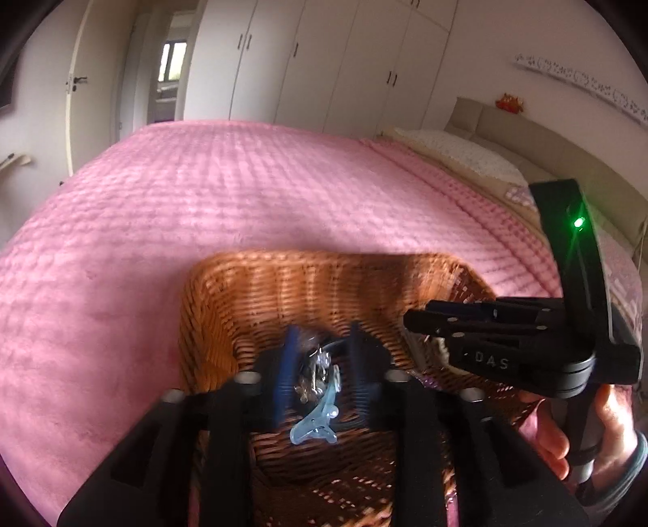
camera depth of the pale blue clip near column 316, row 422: 0.109 m
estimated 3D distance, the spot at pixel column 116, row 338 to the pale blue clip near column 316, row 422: 0.168 m
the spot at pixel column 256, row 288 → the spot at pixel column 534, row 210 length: 0.928 m
